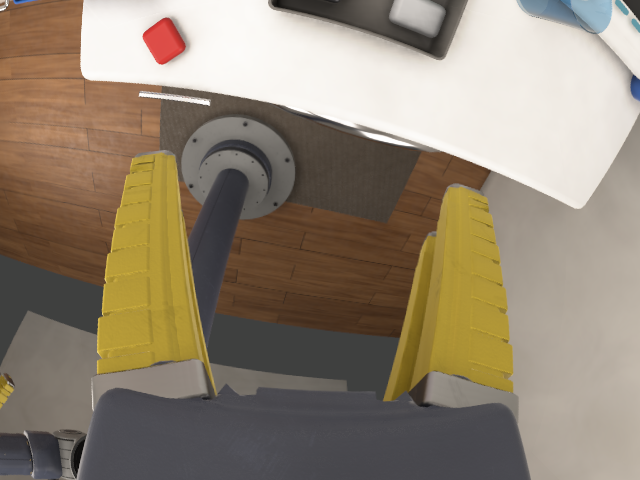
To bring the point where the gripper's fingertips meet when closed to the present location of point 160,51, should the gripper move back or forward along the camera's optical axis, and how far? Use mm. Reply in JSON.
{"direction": "forward", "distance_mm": 187}

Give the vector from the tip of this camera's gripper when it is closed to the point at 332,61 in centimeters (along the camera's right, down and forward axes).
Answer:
(2.1, -22.4, 23.2)

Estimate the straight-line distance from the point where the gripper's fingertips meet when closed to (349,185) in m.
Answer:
1.366

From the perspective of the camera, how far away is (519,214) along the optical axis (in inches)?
47.04

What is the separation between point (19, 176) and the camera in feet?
4.300

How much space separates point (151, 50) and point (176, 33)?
1.69 inches

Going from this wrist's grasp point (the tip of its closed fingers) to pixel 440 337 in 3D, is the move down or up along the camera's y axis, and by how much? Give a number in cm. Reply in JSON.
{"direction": "down", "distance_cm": 4.2}

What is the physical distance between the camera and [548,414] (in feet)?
2.600

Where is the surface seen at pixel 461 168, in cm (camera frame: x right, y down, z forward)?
(70.3, -35.5, 142.6)

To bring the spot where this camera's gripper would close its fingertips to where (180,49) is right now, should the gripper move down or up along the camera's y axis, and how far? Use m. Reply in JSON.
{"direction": "up", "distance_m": 0.237}

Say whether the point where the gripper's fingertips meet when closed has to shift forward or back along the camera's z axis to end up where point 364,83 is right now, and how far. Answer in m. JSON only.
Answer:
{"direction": "forward", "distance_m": 0.253}

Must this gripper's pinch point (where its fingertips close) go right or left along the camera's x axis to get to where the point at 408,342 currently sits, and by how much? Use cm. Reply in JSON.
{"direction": "right", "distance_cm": 3.6}

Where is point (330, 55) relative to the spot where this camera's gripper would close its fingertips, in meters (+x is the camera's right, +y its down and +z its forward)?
(0.019, -0.230, 0.226)

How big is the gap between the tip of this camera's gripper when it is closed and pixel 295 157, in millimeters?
1286

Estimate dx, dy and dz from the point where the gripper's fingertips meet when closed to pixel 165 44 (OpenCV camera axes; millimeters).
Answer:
(-202, -243, 182)

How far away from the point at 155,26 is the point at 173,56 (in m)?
0.052

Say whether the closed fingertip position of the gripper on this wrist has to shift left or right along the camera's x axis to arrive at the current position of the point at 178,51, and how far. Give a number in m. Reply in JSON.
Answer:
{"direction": "left", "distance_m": 0.185}

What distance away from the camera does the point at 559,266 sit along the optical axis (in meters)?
0.933

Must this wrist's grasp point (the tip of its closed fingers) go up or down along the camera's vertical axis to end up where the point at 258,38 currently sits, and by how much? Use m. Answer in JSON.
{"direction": "up", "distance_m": 0.250}
